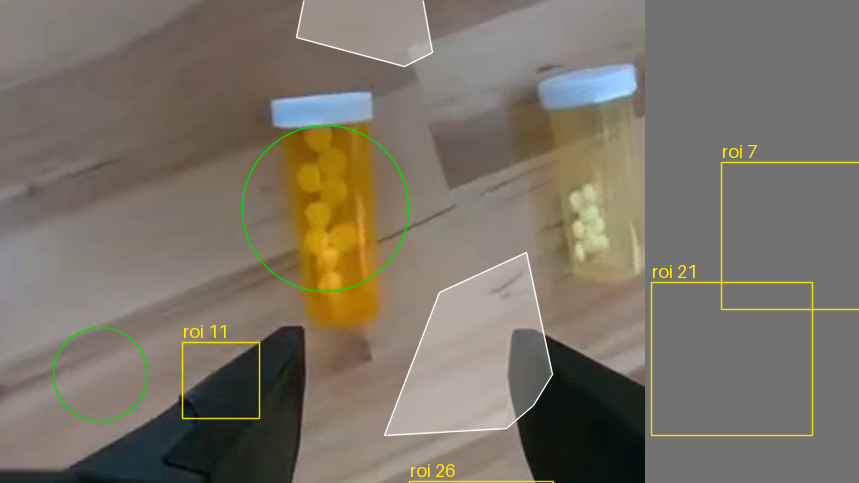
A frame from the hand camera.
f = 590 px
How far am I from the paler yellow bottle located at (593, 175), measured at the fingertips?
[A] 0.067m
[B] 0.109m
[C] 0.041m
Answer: B
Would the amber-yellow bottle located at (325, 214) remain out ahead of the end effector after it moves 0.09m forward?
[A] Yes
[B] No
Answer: B
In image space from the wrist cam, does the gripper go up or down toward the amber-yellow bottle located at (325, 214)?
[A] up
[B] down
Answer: A
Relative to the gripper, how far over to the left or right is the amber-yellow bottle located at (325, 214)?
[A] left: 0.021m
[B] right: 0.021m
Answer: A
